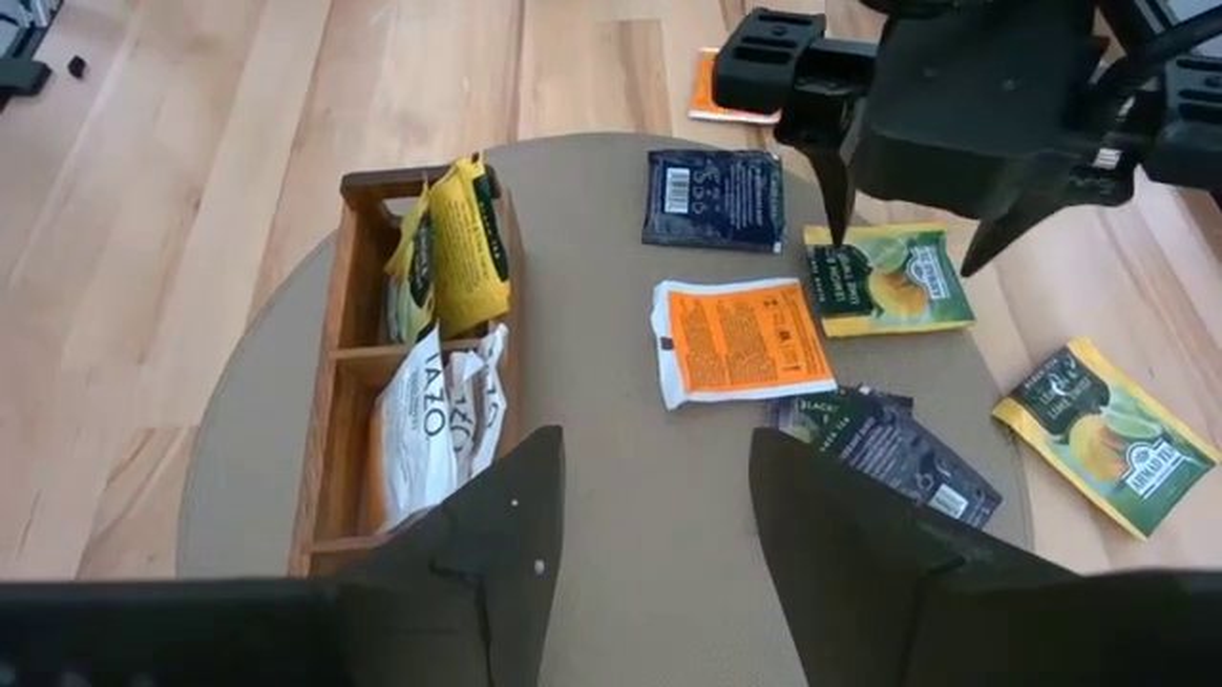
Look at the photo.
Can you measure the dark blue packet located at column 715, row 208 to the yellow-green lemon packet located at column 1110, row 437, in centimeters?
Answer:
21 centimeters
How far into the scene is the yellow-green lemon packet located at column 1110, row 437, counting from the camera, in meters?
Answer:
0.27 meters
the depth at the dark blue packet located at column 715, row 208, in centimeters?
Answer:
34 centimeters
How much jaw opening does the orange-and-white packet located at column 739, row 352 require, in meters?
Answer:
0.08 meters
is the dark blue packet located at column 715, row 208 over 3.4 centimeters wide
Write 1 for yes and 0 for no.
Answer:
1
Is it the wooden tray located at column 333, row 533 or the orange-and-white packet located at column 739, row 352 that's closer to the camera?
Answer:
The wooden tray
